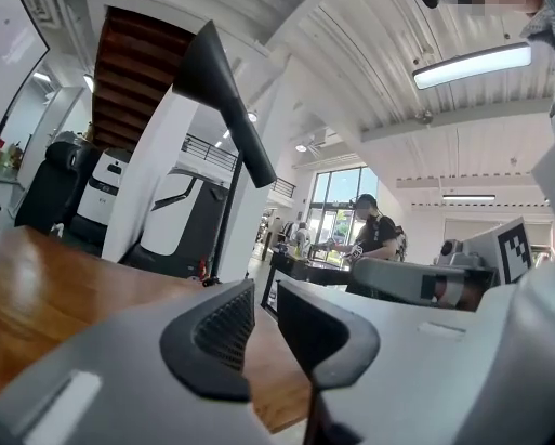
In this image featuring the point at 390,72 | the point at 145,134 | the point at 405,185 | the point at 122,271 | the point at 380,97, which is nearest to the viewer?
the point at 122,271

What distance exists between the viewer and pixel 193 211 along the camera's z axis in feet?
4.444

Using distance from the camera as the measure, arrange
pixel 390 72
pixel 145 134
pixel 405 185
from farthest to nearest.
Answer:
1. pixel 405 185
2. pixel 390 72
3. pixel 145 134

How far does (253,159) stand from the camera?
26.4 cm

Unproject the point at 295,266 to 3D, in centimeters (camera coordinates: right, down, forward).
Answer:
(15.4, 37.0, 135.4)

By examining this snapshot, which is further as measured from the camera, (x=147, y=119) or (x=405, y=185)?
(x=405, y=185)

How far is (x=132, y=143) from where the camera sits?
1842 mm

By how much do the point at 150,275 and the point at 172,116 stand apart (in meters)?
1.380

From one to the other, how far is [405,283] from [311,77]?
2.202 meters

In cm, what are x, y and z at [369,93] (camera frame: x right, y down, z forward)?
(114.5, -149.5, 147.7)

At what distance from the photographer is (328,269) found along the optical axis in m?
1.326

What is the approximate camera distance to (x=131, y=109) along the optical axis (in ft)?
4.705

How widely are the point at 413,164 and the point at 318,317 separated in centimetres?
367.6

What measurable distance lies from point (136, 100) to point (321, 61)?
242.1 cm

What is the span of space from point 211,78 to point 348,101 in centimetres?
225.7

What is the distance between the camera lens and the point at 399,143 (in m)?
2.105

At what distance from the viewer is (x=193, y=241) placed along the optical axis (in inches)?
53.99

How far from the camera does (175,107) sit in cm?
106.2

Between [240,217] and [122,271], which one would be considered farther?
[240,217]

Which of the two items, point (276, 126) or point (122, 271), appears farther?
point (276, 126)

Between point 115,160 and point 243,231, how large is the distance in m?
1.588

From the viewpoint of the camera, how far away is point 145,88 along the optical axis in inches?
50.31

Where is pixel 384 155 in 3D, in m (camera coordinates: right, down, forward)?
(1.929, -1.136, 2.499)
